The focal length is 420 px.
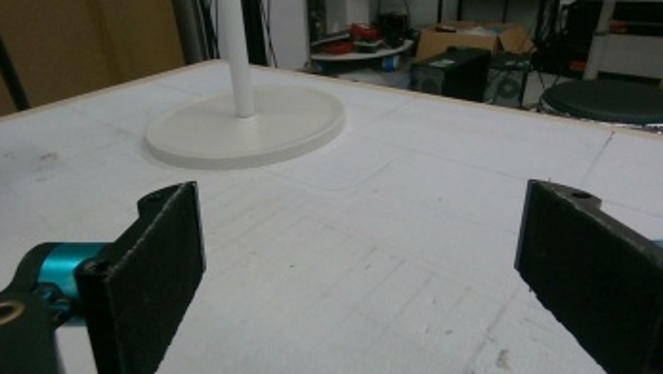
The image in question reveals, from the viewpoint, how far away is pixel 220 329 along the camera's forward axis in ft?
0.672

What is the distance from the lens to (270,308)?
21.6 cm

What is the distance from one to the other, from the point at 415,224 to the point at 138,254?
223 millimetres

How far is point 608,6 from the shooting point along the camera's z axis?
5.361ft

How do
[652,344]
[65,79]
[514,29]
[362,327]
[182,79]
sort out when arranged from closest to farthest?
1. [652,344]
2. [362,327]
3. [182,79]
4. [65,79]
5. [514,29]

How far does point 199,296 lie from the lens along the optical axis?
22.6cm

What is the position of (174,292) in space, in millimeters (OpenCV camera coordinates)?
(-32, 21, 82)

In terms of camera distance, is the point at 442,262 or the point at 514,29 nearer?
the point at 442,262

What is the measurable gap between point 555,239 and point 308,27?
2.887m

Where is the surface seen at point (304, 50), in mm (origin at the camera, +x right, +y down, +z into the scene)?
(-180, -908, 2760)

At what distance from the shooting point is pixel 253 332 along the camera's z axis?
0.202 m

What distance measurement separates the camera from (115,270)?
6.2 cm

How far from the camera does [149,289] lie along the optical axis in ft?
0.237

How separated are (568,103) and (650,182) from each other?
0.851 metres

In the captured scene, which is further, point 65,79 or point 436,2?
point 436,2

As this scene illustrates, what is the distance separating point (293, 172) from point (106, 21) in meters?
1.971

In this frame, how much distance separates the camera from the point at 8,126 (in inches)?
19.32

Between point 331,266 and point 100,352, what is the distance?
184 millimetres

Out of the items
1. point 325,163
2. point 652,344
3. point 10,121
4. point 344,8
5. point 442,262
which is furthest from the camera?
point 344,8

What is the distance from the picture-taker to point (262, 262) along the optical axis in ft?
0.815

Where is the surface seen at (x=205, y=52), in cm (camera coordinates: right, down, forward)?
(-72.2, -76.9, 234.7)

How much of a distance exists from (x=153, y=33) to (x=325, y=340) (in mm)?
2216

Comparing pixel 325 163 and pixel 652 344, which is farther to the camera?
pixel 325 163
